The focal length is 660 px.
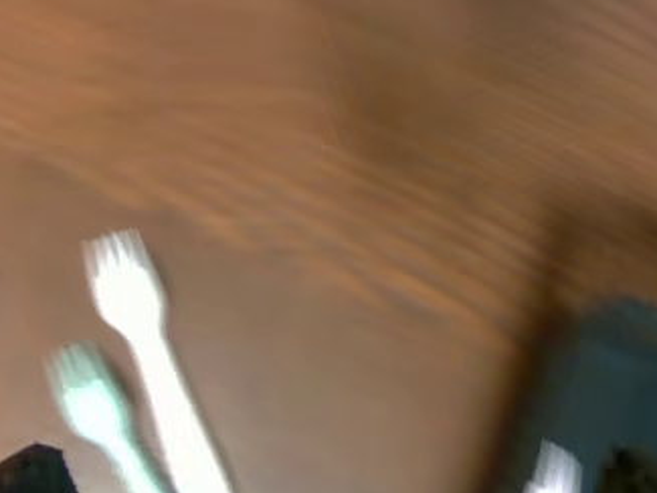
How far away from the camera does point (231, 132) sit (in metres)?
0.36

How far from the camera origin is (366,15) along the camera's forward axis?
0.37m

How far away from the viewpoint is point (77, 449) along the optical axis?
1.119ft

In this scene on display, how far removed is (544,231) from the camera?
1.203 feet

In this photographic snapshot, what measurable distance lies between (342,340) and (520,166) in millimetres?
139

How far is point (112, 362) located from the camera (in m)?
0.35

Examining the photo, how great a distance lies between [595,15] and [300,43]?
0.565 ft

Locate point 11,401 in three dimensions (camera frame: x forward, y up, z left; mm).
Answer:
(342, -81, 166)

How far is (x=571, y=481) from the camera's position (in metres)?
0.35

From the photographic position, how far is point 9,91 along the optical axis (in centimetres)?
35.8

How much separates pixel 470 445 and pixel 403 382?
0.05m

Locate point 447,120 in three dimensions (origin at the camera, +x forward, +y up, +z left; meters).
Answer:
(0.370, 0.071, -0.067)

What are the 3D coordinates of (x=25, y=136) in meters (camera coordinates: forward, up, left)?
(0.356, 0.060, 0.165)

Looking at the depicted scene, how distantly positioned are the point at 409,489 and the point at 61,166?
255 millimetres

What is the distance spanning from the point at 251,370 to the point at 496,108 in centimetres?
19.9

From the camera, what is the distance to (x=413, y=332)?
1.172 ft

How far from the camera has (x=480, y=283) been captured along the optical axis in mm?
362
